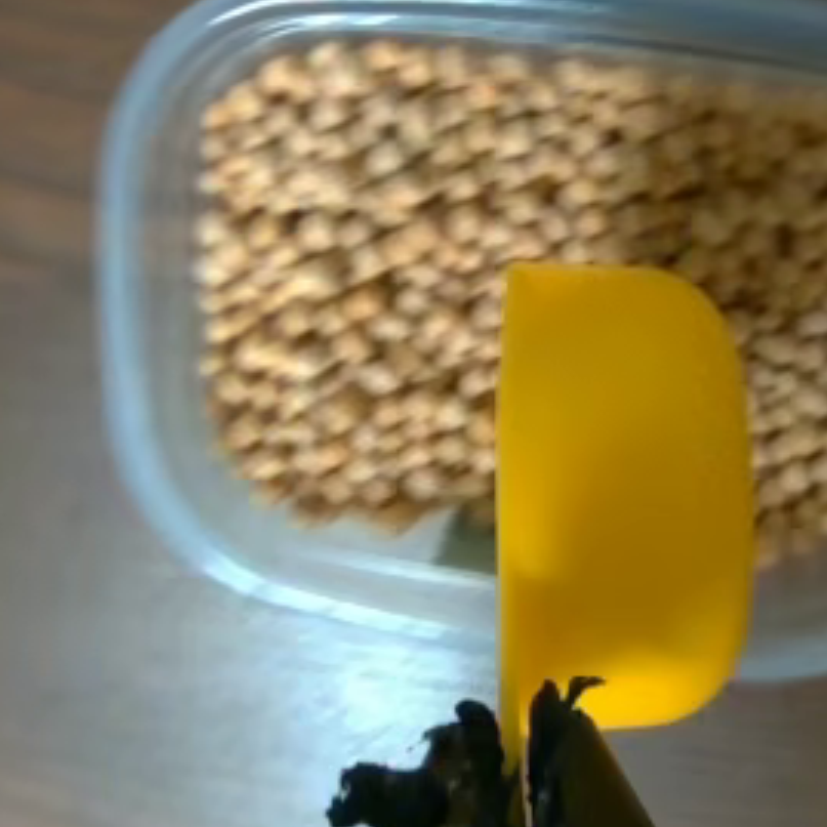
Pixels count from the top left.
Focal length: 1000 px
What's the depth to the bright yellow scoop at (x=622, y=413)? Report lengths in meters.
0.112 meters.
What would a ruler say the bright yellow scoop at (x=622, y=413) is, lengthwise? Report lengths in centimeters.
5.4 centimeters.
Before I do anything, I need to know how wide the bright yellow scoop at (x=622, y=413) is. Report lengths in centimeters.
2.9 centimeters.
